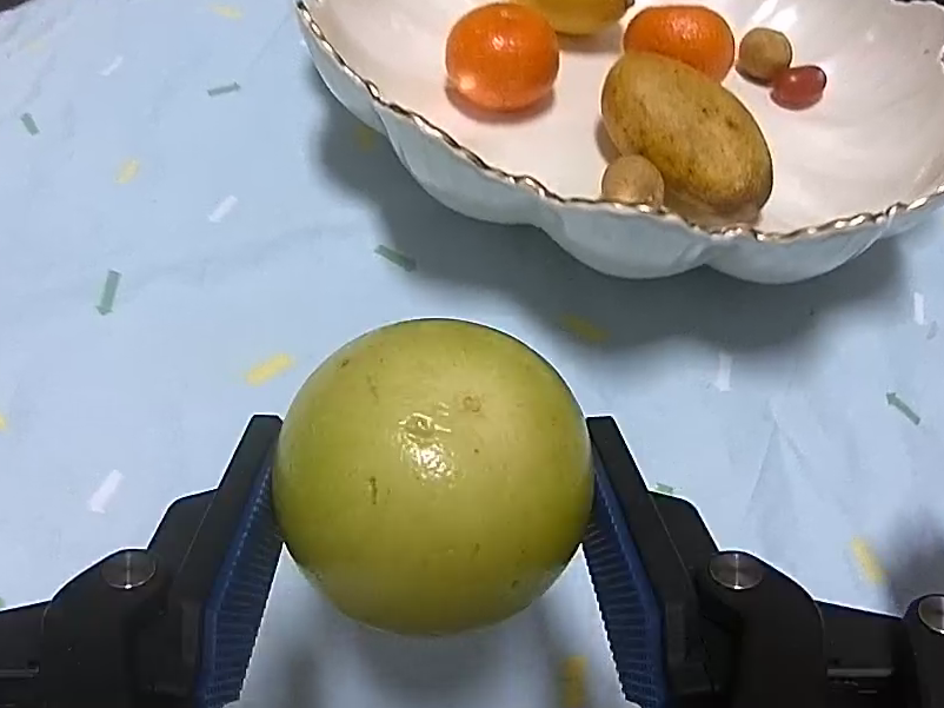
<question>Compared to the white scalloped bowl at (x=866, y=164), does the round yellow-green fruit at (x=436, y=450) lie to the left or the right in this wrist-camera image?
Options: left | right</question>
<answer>left</answer>
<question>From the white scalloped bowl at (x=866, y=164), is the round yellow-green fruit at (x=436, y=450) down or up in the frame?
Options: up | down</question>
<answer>down</answer>
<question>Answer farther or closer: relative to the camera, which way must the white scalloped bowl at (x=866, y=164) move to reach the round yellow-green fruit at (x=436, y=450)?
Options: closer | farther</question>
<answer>closer</answer>
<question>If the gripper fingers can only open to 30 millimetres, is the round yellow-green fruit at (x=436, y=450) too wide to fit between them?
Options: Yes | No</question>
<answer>Yes</answer>
